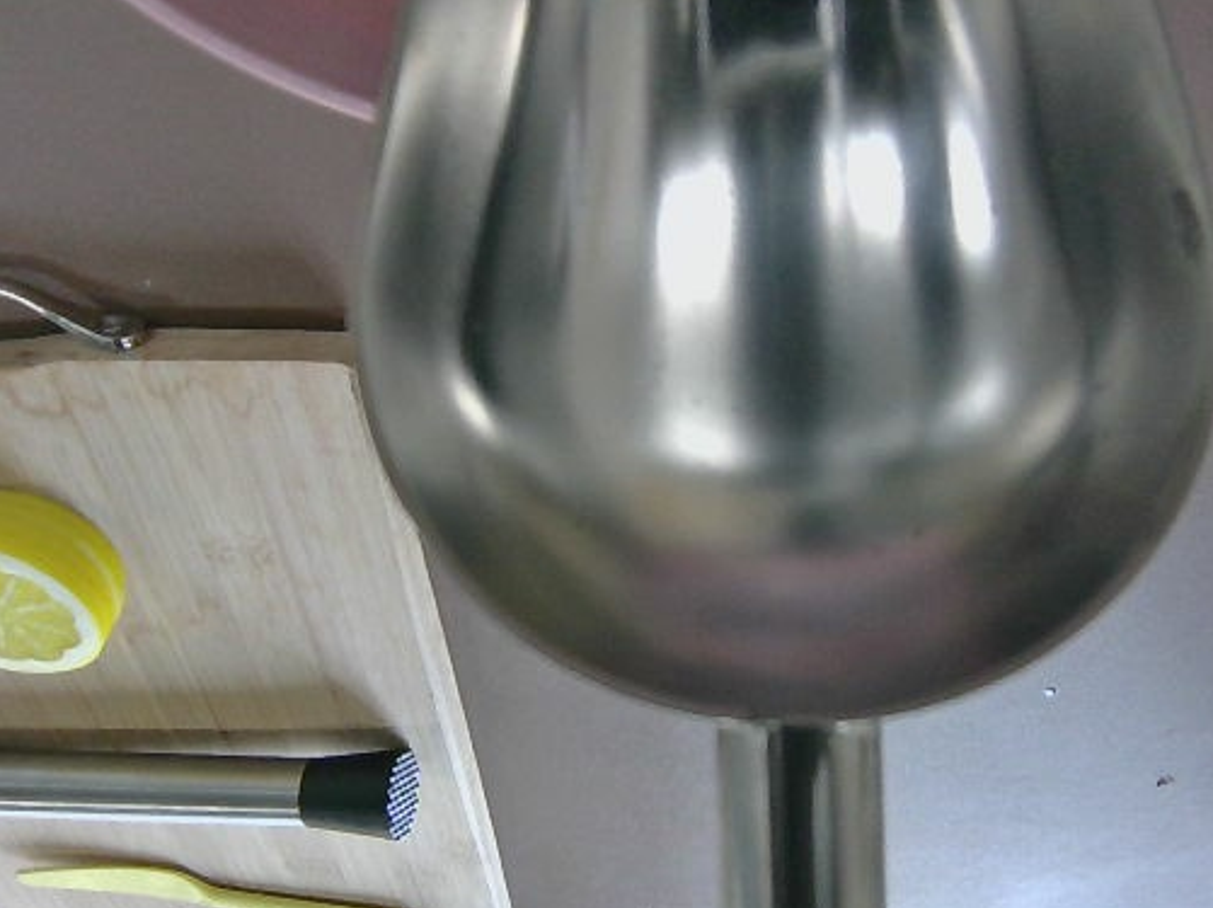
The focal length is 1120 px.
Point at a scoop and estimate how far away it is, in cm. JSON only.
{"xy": [792, 337], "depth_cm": 11.5}
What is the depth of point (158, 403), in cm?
31.4
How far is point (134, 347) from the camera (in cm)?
30.8
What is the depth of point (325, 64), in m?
0.172
